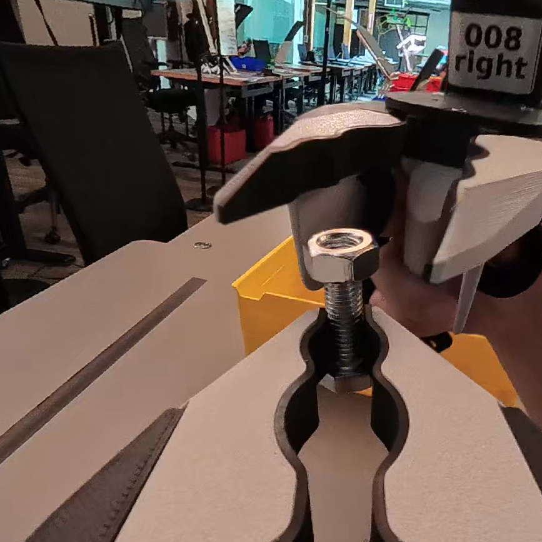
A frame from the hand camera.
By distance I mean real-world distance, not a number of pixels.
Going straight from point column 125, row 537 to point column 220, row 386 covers 3.7 cm.
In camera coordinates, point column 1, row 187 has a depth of 255.7 cm.
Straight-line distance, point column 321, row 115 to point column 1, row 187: 265.1 cm.
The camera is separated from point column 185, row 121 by 519.0 cm.
